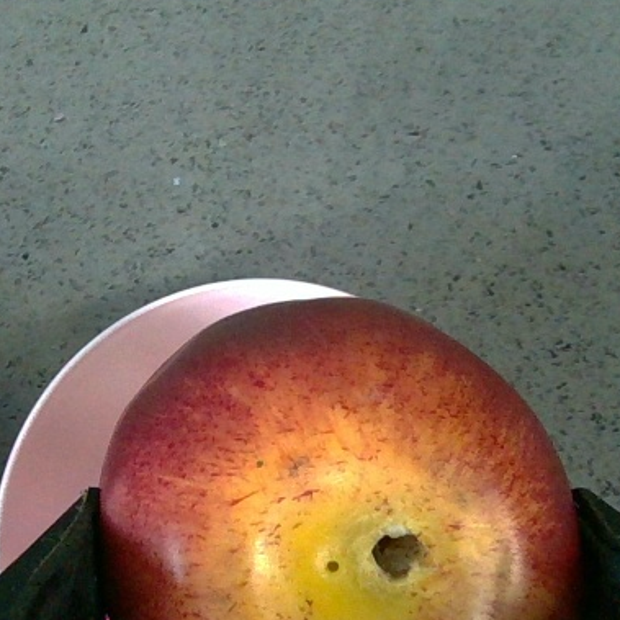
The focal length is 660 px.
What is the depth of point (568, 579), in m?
0.087
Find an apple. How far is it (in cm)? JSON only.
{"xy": [342, 565], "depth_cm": 7.9}
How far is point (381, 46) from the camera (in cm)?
25.9
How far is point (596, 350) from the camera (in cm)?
21.5
